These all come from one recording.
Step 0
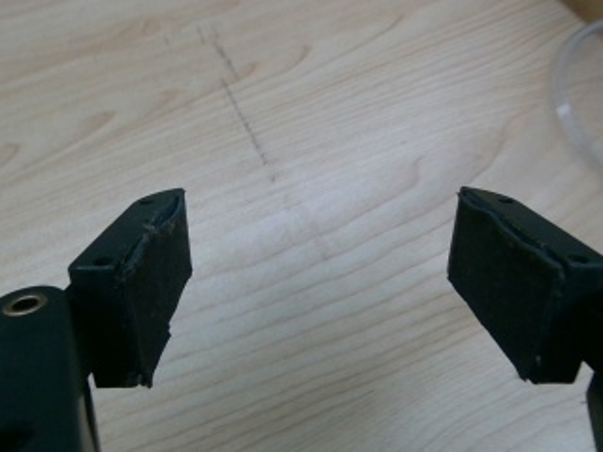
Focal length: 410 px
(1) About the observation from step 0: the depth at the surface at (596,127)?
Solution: 21 cm.
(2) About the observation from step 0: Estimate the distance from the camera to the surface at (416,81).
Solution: 23 cm.
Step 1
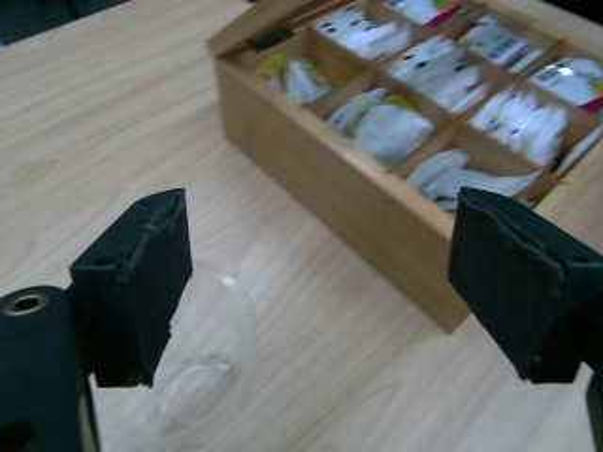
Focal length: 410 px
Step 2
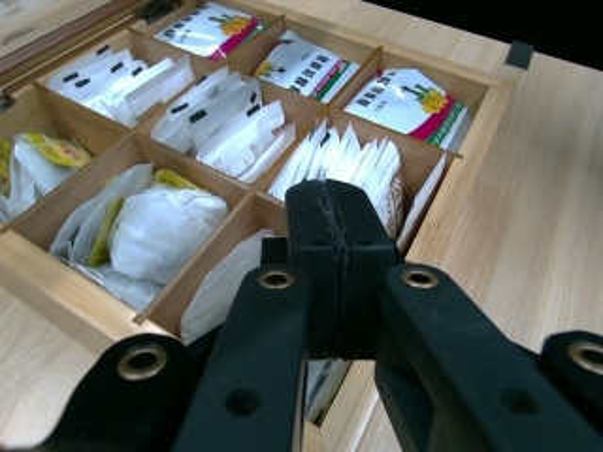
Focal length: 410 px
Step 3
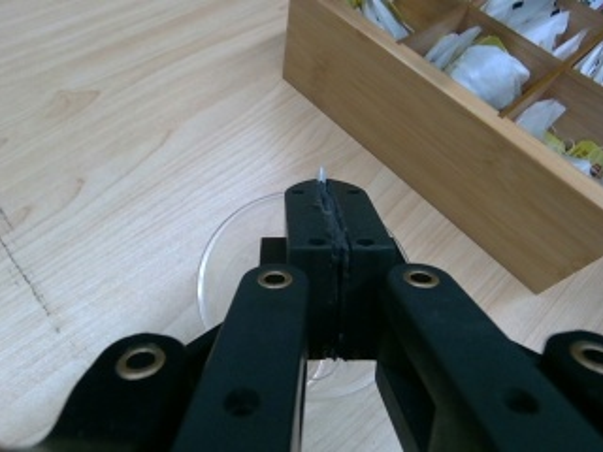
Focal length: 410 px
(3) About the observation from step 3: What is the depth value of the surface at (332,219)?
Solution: 11 cm.
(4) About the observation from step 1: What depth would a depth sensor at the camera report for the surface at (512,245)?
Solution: 8 cm.
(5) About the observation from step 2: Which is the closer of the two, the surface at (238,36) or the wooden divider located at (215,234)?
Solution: The wooden divider located at (215,234).
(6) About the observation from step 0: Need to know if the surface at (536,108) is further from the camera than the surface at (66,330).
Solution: Yes.
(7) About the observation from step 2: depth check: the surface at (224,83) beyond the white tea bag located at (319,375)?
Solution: Yes.
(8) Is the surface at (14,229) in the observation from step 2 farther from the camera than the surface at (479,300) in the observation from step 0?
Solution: Yes.
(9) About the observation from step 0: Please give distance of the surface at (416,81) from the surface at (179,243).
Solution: 18 cm.
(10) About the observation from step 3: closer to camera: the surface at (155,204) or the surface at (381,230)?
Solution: The surface at (381,230).
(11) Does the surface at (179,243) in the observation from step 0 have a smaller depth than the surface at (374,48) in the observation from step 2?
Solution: Yes.
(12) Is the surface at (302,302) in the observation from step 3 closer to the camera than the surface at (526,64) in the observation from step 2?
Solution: Yes.
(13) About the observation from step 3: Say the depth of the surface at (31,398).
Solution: 19 cm.
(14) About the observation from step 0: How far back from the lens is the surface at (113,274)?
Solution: 7 cm.
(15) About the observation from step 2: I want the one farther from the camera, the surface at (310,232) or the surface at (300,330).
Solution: The surface at (310,232).
